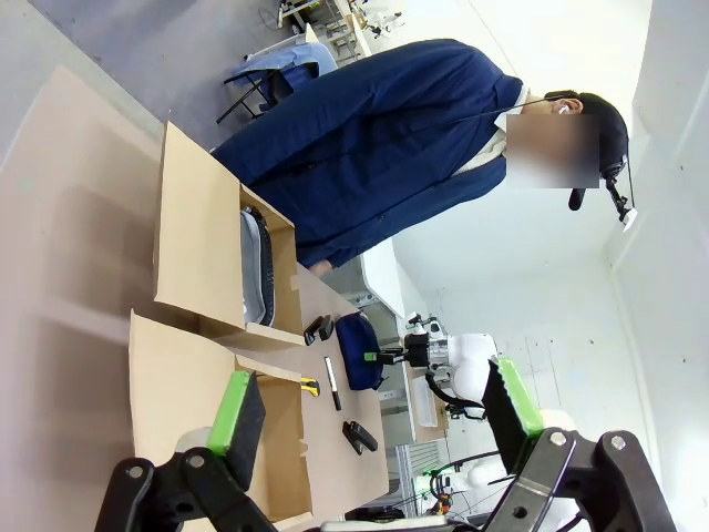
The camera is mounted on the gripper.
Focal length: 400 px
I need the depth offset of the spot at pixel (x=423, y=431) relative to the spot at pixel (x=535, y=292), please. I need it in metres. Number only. -1.59
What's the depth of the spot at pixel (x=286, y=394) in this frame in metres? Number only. 0.65
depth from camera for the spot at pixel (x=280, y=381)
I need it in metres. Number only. 0.65
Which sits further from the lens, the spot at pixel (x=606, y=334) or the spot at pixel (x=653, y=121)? spot at pixel (x=606, y=334)
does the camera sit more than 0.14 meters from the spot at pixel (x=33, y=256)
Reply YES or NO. YES.
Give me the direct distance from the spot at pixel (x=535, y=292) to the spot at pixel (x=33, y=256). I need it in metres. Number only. 3.90
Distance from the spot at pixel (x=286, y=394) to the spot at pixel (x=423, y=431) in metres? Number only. 1.60
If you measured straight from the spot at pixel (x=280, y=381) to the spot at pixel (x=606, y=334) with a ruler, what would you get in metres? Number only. 3.55
